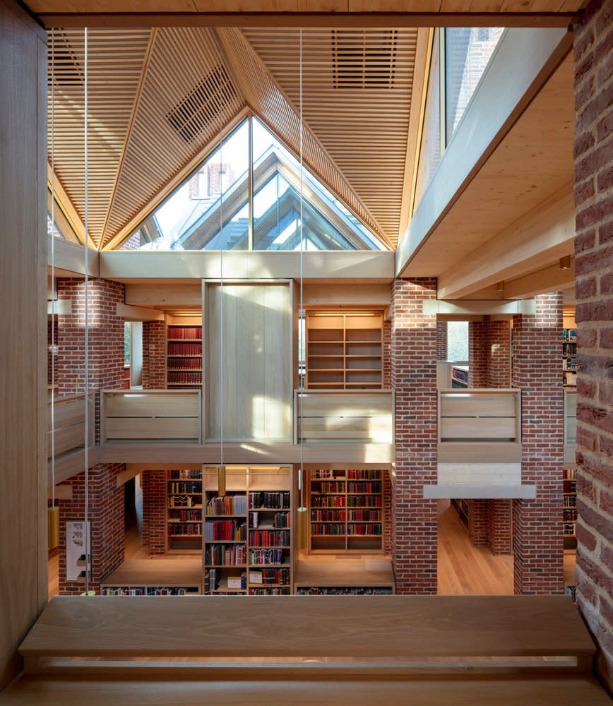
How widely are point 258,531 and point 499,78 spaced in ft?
20.1

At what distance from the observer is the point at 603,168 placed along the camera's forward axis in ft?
4.31

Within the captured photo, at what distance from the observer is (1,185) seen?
1.43 m

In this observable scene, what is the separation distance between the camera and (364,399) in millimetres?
6633

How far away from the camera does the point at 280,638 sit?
143cm

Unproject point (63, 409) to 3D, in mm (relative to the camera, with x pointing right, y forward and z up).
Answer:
(-3155, 6234, -730)

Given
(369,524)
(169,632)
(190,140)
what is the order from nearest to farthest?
(169,632) < (190,140) < (369,524)

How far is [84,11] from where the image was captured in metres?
1.50

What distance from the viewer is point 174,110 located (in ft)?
18.3

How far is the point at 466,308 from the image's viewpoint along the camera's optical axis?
255 inches

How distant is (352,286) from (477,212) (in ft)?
13.1

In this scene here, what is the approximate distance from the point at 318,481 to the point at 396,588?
265 centimetres

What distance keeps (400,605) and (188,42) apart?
5.52 m

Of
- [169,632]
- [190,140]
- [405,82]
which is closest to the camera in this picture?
[169,632]

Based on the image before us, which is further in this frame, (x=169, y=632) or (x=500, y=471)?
(x=500, y=471)

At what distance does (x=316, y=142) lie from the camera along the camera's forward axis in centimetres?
546

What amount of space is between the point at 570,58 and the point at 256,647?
6.80 feet

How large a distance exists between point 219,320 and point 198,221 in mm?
1394

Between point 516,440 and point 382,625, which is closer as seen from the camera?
point 382,625

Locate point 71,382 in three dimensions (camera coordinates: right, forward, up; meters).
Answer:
(-3.29, 6.71, -0.41)

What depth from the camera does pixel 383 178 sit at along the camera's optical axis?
18.4ft

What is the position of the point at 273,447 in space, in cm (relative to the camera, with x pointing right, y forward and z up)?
(-45, 657, -129)

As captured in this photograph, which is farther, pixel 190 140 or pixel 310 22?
pixel 190 140
